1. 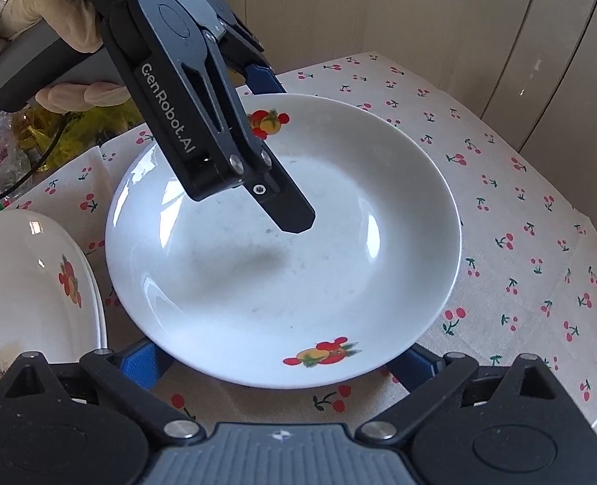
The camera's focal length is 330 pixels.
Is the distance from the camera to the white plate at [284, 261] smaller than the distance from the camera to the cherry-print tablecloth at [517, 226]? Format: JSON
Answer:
{"answer": true}
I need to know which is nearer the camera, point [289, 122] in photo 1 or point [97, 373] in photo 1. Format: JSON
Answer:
{"answer": "point [97, 373] in photo 1"}
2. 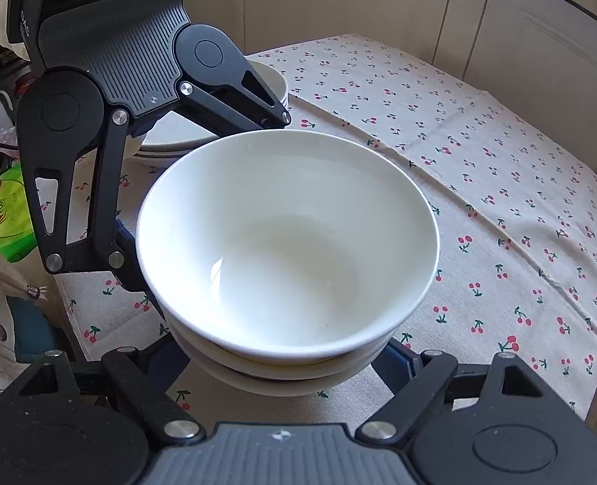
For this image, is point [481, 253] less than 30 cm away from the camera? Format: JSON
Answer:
{"answer": true}
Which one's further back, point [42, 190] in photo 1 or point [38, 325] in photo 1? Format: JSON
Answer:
{"answer": "point [42, 190] in photo 1"}
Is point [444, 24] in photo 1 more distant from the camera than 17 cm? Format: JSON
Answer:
{"answer": true}
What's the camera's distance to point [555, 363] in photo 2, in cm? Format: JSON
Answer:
{"answer_cm": 18}
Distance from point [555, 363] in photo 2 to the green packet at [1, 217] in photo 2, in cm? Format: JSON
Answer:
{"answer_cm": 89}
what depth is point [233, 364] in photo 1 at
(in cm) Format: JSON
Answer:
{"answer_cm": 11}
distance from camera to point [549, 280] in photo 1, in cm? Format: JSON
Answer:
{"answer_cm": 18}
